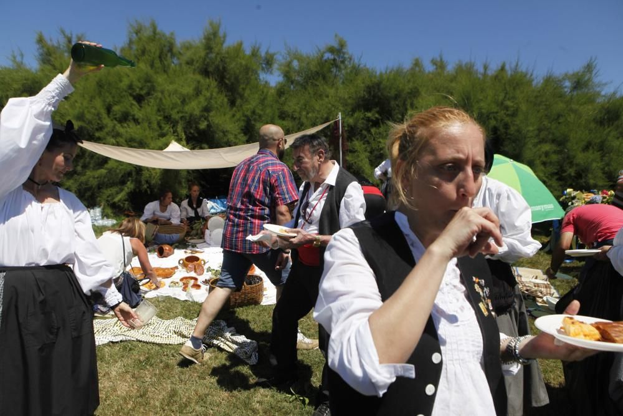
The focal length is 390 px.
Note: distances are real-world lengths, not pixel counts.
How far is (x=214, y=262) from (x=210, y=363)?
3453mm

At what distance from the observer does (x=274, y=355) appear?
10.2ft

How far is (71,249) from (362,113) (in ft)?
29.6

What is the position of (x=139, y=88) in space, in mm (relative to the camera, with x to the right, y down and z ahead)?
(-4427, -3058, 9961)

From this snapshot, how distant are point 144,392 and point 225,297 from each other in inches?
36.3

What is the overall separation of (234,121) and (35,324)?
30.6ft

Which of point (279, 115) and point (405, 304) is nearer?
point (405, 304)

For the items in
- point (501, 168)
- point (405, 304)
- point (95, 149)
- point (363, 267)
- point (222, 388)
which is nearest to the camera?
point (405, 304)

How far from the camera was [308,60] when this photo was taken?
1175cm

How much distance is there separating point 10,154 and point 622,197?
13.6 ft

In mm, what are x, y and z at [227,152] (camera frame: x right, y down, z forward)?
(-1731, -1145, 8008)

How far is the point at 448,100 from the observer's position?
937cm

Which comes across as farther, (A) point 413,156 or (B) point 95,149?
(B) point 95,149

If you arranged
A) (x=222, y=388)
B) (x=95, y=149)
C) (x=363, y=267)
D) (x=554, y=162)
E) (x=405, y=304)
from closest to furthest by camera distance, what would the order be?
(x=405, y=304) < (x=363, y=267) < (x=222, y=388) < (x=95, y=149) < (x=554, y=162)

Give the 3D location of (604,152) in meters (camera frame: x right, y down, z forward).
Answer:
(7.59, -1.44, 10.04)

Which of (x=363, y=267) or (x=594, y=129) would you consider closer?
(x=363, y=267)

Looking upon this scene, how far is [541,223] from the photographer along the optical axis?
30.9 feet

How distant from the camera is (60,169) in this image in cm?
197

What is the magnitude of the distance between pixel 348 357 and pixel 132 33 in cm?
1282

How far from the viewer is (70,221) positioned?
2016 mm

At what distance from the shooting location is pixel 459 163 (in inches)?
42.1

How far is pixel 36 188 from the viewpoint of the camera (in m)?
1.95

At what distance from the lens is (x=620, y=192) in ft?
10.5
